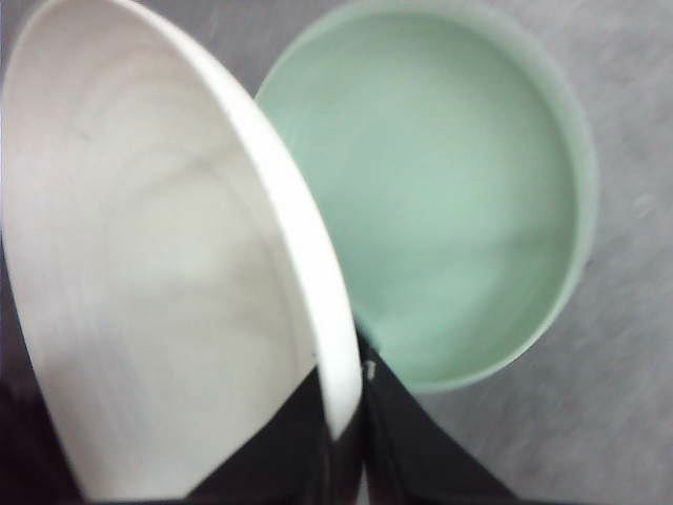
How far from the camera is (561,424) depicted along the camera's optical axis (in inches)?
13.38

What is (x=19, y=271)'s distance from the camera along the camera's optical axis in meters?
0.233

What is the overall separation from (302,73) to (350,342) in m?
0.203

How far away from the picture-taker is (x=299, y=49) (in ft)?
0.827

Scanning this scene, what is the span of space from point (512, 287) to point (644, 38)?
18.53 inches

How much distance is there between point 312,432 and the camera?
0.278ft

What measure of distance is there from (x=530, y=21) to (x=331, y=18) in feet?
1.172

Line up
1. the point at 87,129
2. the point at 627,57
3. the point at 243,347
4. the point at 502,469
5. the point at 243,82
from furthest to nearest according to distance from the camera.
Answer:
the point at 627,57 > the point at 243,82 > the point at 502,469 > the point at 87,129 > the point at 243,347

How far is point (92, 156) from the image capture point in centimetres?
18.8

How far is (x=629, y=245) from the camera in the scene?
419 millimetres

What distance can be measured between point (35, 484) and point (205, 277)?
19.1 centimetres

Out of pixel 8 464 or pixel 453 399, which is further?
pixel 453 399

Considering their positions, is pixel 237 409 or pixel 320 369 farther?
pixel 237 409

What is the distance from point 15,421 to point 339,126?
0.244 m

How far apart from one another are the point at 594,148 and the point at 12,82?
0.454 metres

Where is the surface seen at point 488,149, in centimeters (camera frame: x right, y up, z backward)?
(6.9, 5.1, -23.8)

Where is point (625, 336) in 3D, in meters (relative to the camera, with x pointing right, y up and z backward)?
(0.218, -0.067, -0.382)

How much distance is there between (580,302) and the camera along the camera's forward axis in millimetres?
384

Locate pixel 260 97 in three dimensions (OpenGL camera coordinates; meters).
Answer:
(-0.050, 0.087, -0.268)

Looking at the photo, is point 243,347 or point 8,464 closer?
point 243,347

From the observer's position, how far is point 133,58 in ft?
0.477

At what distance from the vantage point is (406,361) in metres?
0.283

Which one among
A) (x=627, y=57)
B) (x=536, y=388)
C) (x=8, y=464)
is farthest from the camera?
(x=627, y=57)
